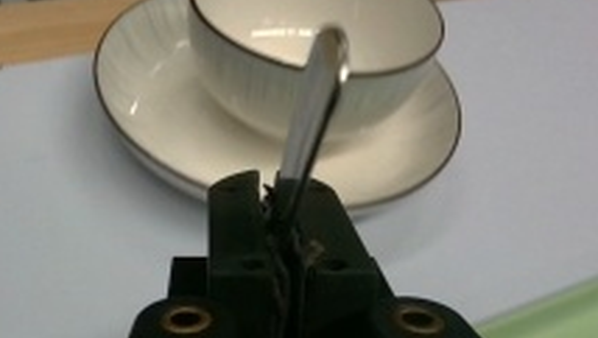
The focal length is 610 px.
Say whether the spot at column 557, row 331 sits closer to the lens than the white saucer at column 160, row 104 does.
Yes.
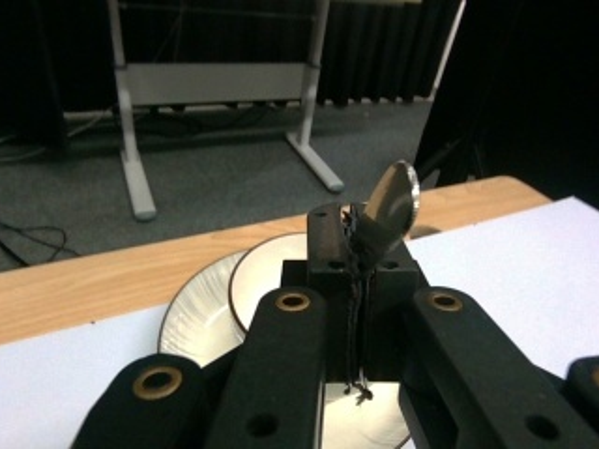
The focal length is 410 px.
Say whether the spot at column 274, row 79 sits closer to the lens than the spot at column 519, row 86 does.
No.
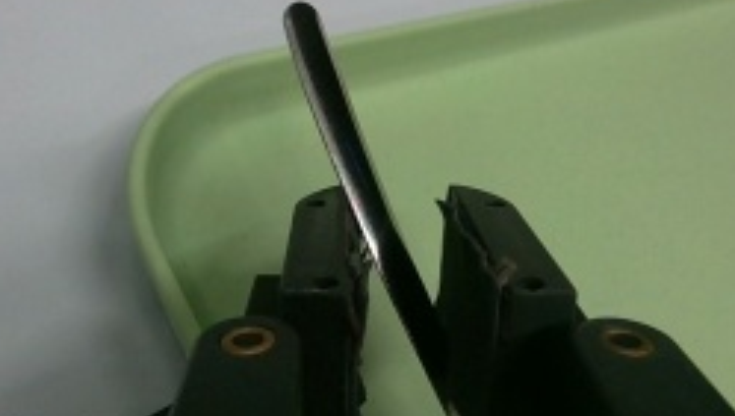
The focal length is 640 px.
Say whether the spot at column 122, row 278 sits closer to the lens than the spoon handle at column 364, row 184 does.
No.
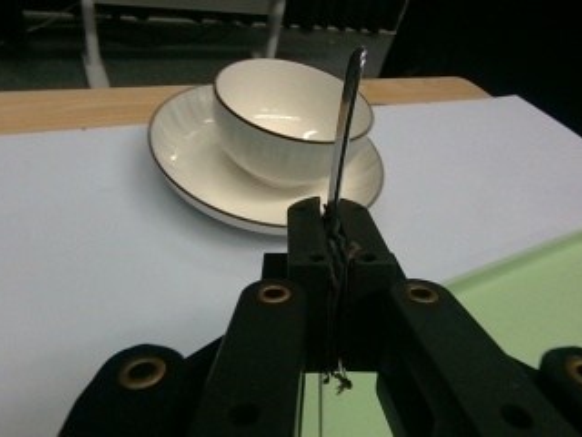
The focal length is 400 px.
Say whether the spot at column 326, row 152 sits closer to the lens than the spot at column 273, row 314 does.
No.
